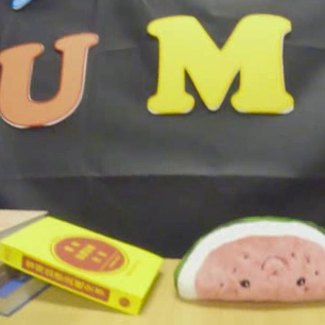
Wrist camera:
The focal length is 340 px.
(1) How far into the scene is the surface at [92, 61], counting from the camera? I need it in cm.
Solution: Around 86 centimetres
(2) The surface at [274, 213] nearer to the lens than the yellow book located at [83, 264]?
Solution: Nope
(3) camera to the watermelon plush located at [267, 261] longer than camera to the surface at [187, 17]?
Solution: Nope
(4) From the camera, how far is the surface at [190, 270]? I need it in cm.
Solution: Around 51 centimetres
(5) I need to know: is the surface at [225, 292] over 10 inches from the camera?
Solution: Yep
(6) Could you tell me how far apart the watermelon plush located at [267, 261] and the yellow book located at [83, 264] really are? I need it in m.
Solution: Around 0.29 metres
